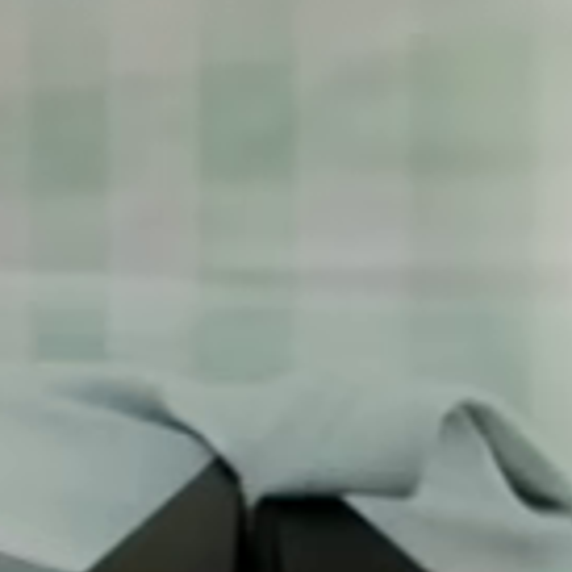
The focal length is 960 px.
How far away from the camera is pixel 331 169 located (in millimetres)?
326

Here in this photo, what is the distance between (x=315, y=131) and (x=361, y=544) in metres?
0.206

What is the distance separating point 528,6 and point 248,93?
99mm

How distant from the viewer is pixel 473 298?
306 millimetres

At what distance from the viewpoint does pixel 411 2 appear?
31.2 cm

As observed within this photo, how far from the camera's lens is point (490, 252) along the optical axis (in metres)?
0.303

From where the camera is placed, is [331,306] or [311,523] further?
[331,306]

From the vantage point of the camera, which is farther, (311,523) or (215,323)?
(215,323)

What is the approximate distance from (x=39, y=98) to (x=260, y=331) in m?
0.136

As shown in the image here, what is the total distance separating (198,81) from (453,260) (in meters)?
0.116

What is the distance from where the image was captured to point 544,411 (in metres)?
0.298

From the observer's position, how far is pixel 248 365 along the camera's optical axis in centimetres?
34.6

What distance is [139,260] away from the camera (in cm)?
36.5

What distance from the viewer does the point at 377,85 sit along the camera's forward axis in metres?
0.318

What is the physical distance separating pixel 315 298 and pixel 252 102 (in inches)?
2.89

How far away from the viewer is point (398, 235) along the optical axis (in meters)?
0.317

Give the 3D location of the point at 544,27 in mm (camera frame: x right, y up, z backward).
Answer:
(78, 78, -293)

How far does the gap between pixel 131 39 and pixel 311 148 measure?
0.289 ft

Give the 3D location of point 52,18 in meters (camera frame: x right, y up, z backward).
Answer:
(-0.093, 0.107, -0.379)

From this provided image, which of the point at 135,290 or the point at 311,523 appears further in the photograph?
the point at 135,290

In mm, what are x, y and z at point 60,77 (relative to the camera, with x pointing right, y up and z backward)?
(-90, 83, -378)
